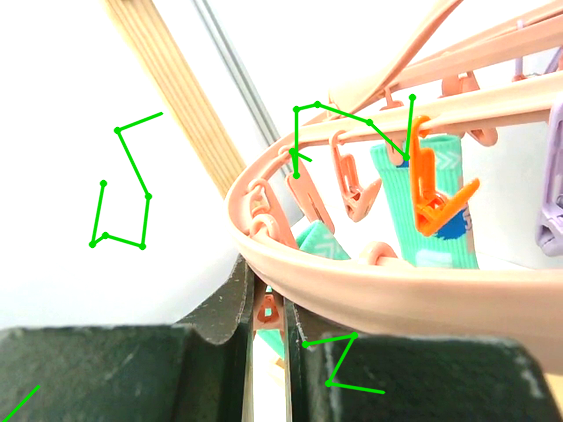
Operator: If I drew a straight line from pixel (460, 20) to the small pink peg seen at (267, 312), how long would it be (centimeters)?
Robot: 39.4 centimetres
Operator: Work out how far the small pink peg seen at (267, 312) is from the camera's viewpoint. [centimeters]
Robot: 13.2 centimetres
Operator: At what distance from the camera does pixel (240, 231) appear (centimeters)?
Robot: 12.4 centimetres
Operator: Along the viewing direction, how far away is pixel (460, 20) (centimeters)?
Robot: 36.7 centimetres
